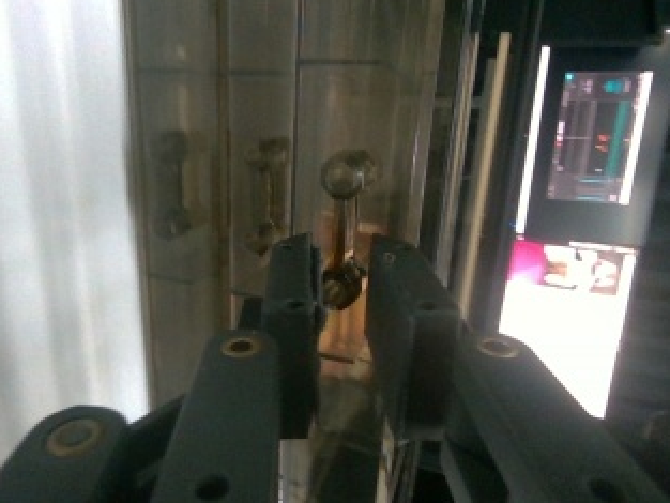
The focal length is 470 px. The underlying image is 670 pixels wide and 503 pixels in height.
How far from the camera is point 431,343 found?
0.251 feet

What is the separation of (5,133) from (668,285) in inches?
85.56

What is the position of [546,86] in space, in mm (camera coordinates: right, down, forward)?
(679, -532, 1556)

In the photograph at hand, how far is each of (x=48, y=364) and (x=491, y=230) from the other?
3.911 feet

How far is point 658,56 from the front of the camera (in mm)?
1488

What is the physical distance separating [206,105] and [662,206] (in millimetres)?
1988

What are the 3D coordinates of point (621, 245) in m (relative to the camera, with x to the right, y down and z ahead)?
(1.008, -0.023, 1.728)

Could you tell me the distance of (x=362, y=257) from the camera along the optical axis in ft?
0.390

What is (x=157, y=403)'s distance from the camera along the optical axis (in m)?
0.186

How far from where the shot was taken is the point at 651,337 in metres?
1.913

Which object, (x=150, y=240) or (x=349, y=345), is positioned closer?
(x=349, y=345)

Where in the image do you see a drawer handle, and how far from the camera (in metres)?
[341, 236], 0.118 metres

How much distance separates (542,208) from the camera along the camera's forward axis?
1715 millimetres

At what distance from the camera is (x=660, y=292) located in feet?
6.050

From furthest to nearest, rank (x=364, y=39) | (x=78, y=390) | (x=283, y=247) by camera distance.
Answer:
(x=78, y=390) → (x=364, y=39) → (x=283, y=247)

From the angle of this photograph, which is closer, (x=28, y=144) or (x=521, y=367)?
(x=521, y=367)

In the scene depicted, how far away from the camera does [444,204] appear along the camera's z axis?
0.371 ft
